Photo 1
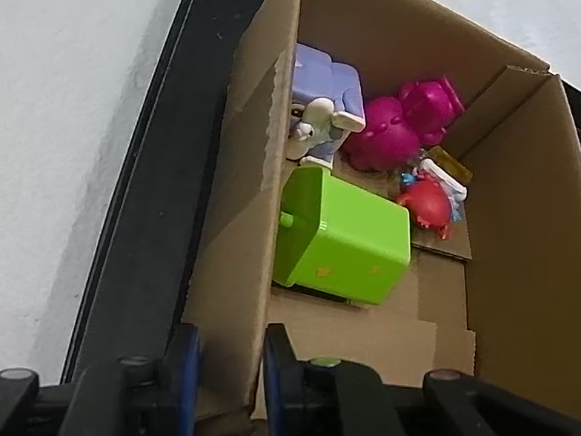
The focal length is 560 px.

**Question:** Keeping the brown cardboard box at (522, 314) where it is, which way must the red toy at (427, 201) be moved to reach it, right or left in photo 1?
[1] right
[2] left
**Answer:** 1

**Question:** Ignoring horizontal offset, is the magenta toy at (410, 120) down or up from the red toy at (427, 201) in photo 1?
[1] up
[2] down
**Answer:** 1

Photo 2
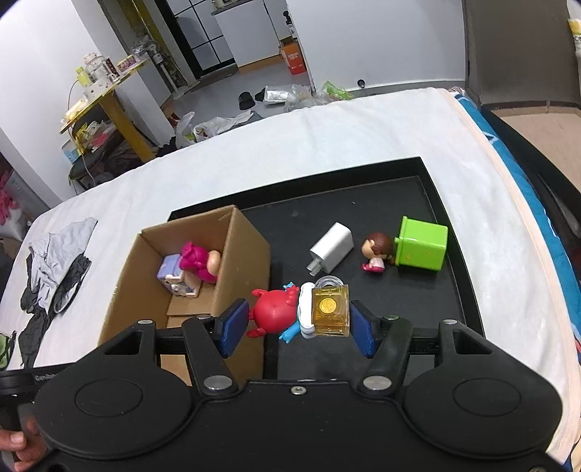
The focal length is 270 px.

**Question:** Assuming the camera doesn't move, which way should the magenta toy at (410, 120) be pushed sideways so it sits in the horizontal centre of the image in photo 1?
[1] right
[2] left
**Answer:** 2

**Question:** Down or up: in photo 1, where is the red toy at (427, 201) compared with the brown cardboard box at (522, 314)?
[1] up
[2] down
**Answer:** 1

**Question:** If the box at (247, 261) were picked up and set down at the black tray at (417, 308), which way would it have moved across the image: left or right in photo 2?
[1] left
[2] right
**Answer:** 2

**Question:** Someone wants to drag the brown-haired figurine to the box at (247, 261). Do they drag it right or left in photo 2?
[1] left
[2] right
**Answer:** 1

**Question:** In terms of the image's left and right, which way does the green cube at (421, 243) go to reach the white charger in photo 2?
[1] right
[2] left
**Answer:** 2

